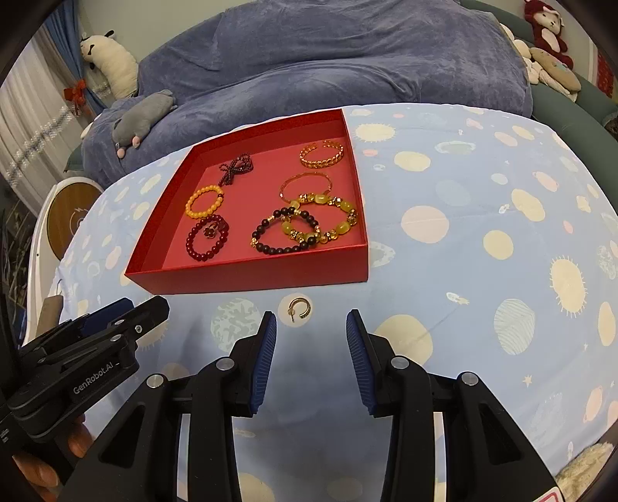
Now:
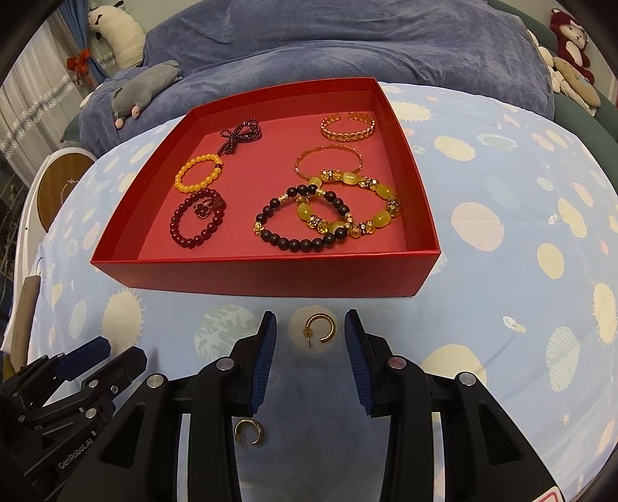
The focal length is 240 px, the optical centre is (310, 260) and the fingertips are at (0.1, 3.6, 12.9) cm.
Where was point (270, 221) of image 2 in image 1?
[262, 237]
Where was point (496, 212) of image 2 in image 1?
[443, 210]
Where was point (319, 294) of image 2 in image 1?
[299, 284]
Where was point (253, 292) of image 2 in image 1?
[252, 287]
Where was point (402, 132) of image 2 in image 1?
[354, 162]
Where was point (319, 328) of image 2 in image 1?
[299, 308]
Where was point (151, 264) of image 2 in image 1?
[174, 271]
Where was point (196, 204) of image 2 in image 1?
[204, 227]
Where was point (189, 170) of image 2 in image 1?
[196, 200]
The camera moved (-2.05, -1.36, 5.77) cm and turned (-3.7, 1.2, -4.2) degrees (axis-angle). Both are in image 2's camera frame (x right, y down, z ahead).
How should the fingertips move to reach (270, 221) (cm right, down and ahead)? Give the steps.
In image 1: (262, 237)
Lens distortion: small
With the camera's turn undone = (262, 237) rotated by (3.7, -1.2, 4.2) degrees = (259, 217)
Disparity in x = 259 − 270 = -11 px
Pixels from centre = 259 − 310 = -51 px
Depth = (focal length × move right − pixels from centre × move ahead) ÷ disparity = (240 × (-2.05) − (-51) × 5.77) ÷ (-11) = (-492 − (-294.27)) ÷ (-11) = -197.73 ÷ (-11) = 18.0 cm
Right of the camera = (x − centre x) × depth ÷ focal length = (270 − 310) × 18.0 ÷ 240 = -3.0 cm
Down from the camera = (y − centre y) × depth ÷ focal length = (221 − 260) × 18.0 ÷ 240 = -2.9 cm
From the fingertips = (right, down, depth) − fingertips = (-3.0, -2.9, 18.0) − (0.1, 3.6, 12.9) = (-3.1, -6.5, 5.1) cm
Between the fingers? no
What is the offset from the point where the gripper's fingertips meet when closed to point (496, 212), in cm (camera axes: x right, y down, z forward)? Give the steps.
In image 1: (443, 210)
Lens distortion: too large to triangulate
Depth by eye ≈ 15.1 cm
Right of the camera ≈ 15.4 cm
Down from the camera ≈ -3.9 cm
From the fingertips = (right, down, depth) − fingertips = (15.4, -3.9, 15.1) − (0.1, 3.6, 12.9) = (15.3, -7.5, 2.2) cm
Between the fingers? no
